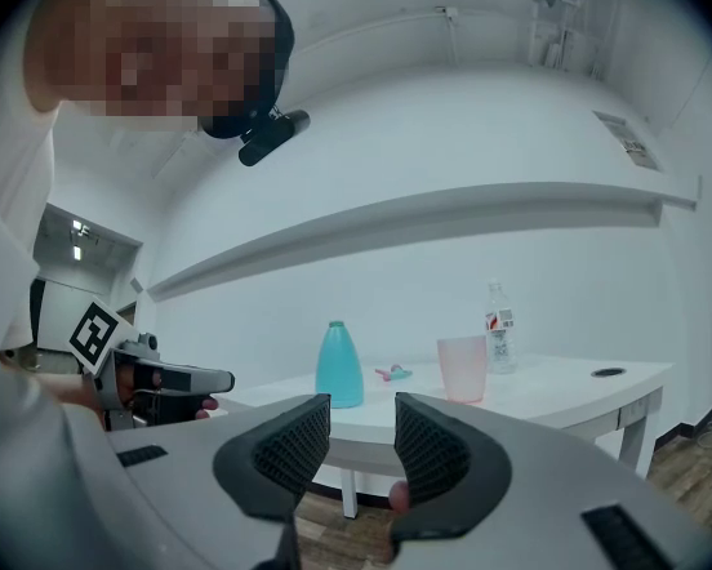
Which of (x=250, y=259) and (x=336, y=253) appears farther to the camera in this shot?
(x=250, y=259)

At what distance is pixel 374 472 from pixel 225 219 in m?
1.761

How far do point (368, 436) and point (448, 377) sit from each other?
147 millimetres

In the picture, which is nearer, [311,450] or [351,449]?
[311,450]

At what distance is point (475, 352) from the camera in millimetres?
230

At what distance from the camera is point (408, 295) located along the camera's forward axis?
0.865m

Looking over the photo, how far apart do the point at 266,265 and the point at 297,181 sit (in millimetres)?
581

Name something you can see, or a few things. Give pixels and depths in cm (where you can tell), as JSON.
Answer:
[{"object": "white table", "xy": [556, 392]}, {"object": "red label", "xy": [501, 325], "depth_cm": 38.2}, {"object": "teal bottle-shaped container", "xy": [338, 366], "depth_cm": 28.4}, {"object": "long shelf", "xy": [464, 210], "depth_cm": 87.3}, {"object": "translucent pink cup", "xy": [462, 369], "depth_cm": 23.7}]

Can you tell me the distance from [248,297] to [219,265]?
0.498m

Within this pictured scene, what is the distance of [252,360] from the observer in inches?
43.31

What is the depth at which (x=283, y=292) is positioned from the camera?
1132 millimetres

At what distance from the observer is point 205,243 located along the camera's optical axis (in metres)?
1.394

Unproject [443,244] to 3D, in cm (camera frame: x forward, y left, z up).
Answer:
(87.1, -41.2, 19.7)

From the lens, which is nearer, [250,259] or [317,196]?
[317,196]

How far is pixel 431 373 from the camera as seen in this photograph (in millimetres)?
518

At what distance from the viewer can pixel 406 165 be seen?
0.884 meters

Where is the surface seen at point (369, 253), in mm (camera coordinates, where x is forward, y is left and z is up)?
(990, -69, 163)

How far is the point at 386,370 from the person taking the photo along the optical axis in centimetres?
64.9
